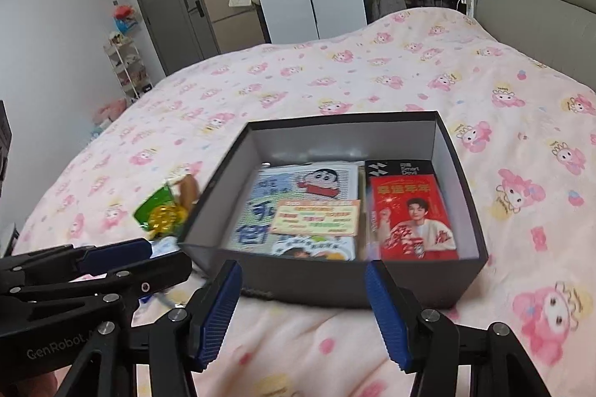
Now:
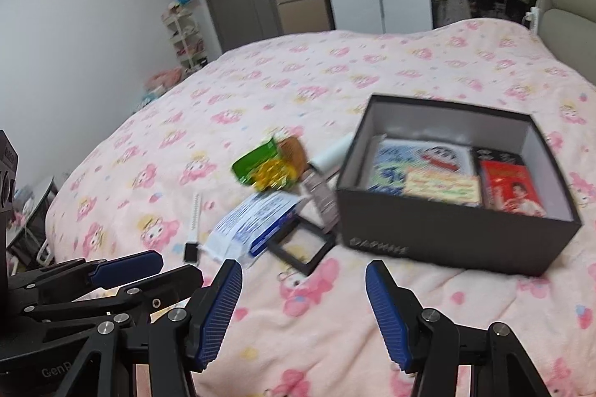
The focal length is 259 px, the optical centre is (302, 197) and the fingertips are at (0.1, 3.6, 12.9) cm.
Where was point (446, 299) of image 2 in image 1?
[315, 347]
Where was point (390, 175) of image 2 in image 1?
[261, 211]
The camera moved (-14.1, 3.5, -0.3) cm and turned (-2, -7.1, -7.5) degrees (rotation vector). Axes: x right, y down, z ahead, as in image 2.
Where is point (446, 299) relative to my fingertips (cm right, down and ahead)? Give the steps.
In image 1: (315, 347)
Lens distortion: too large to triangulate
Estimated depth ≈ 24.2 cm
Right of the camera ≈ 16.2 cm
Down from the camera ≈ 11.5 cm
From the fingertips = (right, down, depth) - fingertips = (16.2, 11.5, 24.2) - (0.1, 3.6, 12.9) = (16.1, 7.9, 11.3) cm
Would closing now pinch that exact spot? no
